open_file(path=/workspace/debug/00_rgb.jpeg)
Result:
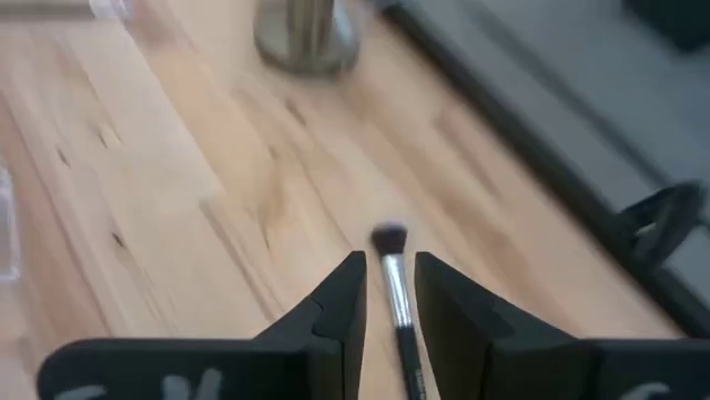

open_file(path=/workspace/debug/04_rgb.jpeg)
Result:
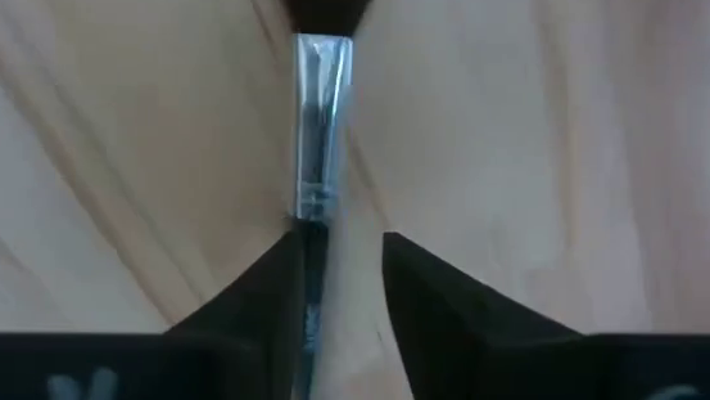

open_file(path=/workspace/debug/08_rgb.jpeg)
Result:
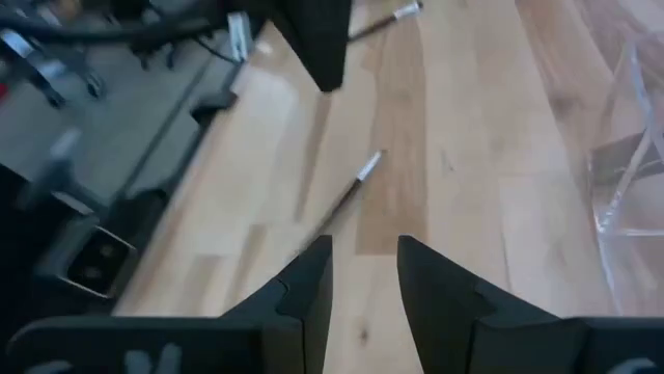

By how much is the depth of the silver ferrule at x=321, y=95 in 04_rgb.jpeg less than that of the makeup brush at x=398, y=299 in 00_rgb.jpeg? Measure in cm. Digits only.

13.7

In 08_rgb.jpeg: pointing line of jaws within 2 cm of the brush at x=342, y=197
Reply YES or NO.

NO.

